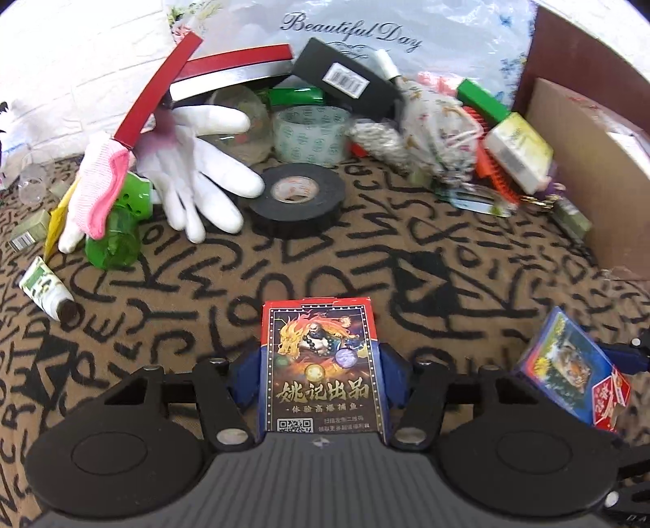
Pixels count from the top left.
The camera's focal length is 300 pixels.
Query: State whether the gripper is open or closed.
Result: The gripper is open, with its jaws apart on either side of the card pack.
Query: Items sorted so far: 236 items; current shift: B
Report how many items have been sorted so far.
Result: 236 items
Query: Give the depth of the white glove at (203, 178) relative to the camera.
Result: 0.216 m
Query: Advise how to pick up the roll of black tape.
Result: Grip it firmly by its outer edges, or pinch the ring between the center hole and the rim.
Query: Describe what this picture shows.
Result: A black gripper is positioned around a red-edged card pack on a brown cloth with black lettering, with gloves, tape rolls, boxes and other small items piled behind it.
